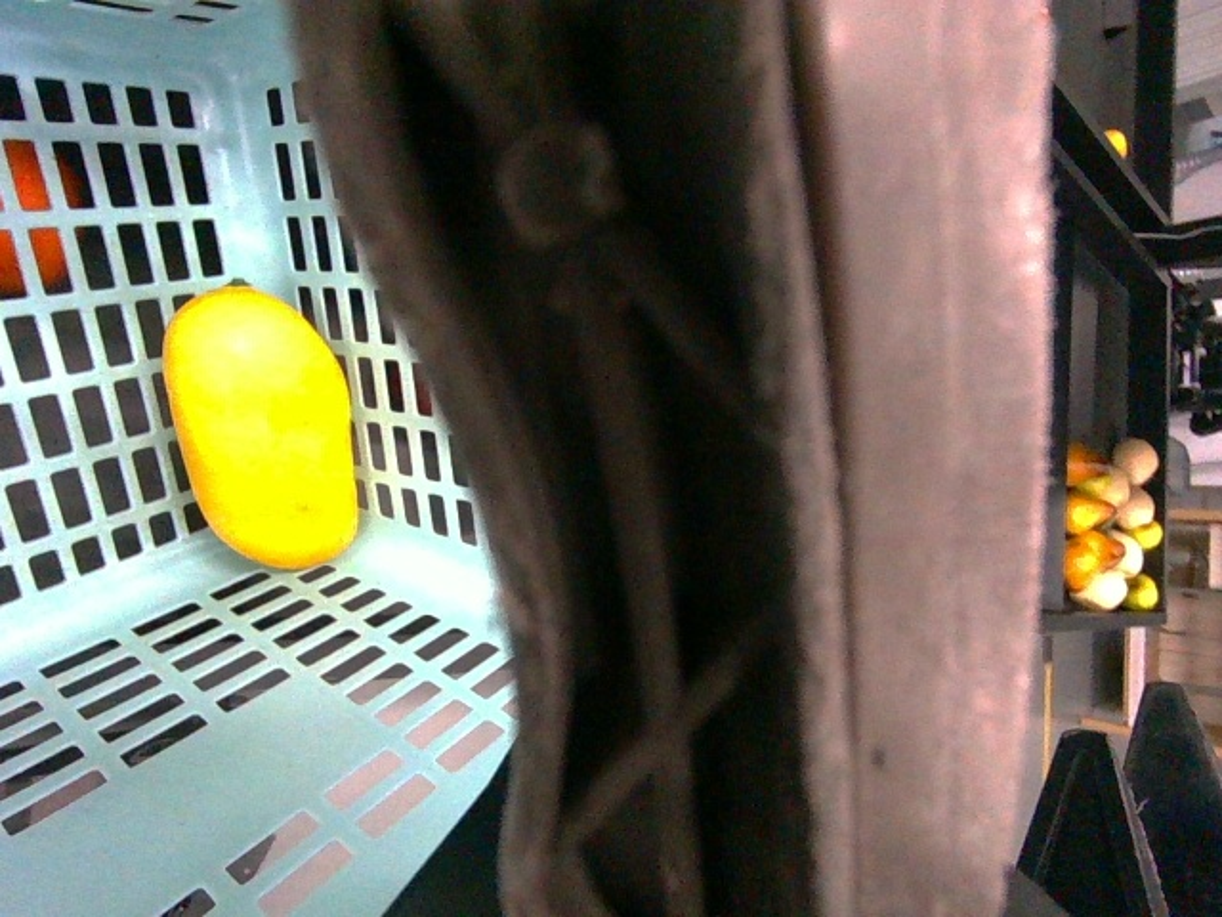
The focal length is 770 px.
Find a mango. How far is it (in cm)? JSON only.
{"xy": [262, 423], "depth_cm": 26.9}
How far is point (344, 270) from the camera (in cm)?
28.8
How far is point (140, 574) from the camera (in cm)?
28.7
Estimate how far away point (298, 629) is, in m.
0.273
